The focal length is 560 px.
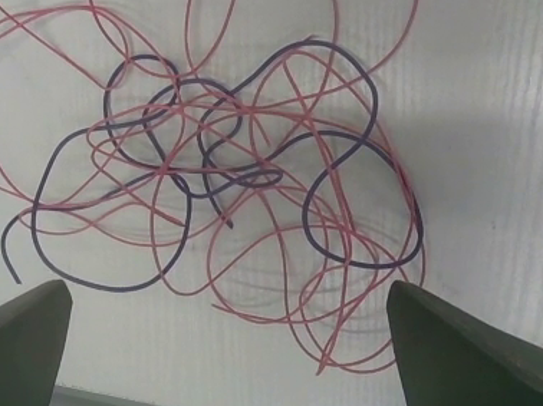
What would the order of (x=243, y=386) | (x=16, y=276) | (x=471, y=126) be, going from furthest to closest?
(x=16, y=276) → (x=243, y=386) → (x=471, y=126)

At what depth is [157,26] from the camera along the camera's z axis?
9.83 inches

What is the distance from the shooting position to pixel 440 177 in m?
0.23

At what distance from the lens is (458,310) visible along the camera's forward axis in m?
0.12

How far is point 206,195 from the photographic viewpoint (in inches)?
9.21

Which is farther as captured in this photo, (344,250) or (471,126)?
(344,250)

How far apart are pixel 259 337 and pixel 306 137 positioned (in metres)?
0.10

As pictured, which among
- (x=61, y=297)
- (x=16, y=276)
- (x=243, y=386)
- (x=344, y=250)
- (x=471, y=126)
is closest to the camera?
(x=61, y=297)

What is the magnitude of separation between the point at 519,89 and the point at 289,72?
0.09 meters

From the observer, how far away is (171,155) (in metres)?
0.26

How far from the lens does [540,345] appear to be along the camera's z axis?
8.93 inches

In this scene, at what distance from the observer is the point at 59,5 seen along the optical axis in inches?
10.27

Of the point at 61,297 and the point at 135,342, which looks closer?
the point at 61,297

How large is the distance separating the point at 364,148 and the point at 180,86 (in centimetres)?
8.6

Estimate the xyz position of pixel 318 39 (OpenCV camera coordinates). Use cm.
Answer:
(1.9, -6.7, 23.1)

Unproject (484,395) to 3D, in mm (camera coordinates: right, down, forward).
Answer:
(36, 32, 95)

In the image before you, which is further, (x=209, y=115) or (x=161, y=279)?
(x=161, y=279)

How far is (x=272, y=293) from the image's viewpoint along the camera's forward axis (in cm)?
25.7

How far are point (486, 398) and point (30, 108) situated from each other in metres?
0.25

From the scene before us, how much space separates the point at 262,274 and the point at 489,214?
99 mm

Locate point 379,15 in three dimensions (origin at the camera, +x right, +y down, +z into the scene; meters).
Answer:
(0.042, -0.073, 0.223)

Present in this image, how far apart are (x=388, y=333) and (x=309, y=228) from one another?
58 millimetres

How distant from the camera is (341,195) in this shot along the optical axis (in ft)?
0.78
